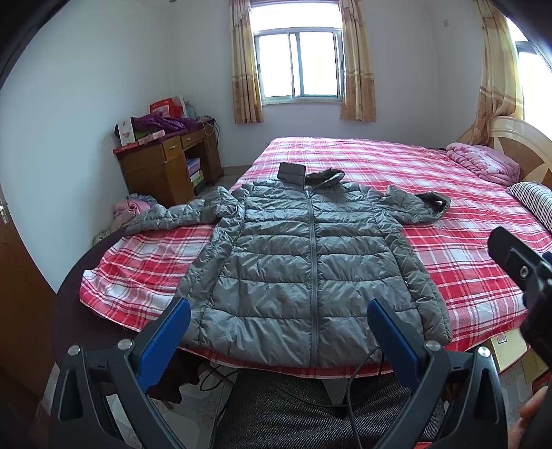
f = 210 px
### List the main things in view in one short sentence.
A bed with a red and white checked cover, a grey padded jacket, a wooden cabinet, a window, curtains, a pillow and blue and black gripper parts are in view.

### If you measured straight from the grey jacket at (311, 266) to the surface at (378, 282) with a ruler, what would you get (inches)? Reply in plain English.
~4.9 inches

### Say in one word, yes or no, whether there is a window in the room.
Yes

### How far does the surface at (452, 300) sit from the surface at (117, 335) (inches)? Reply in plain English.
roughly 25.8 inches

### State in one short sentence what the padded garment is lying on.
The padded garment is lying on a bed with a checked cover.

### So how far away from us is the grey jacket at (311, 266) in this picture (inches)? Reply in plain English.
The grey jacket at (311, 266) sits about 14.6 inches away.

